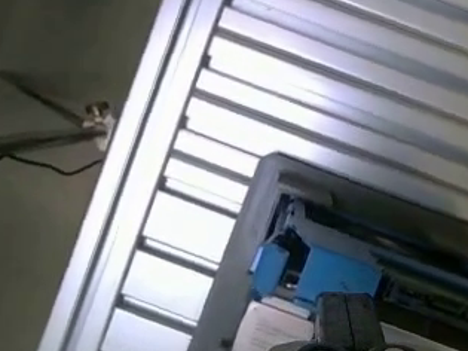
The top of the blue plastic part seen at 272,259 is 16.5 centimetres above the table.
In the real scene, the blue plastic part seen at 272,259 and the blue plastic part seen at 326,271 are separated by 1.9 centimetres, point to point.
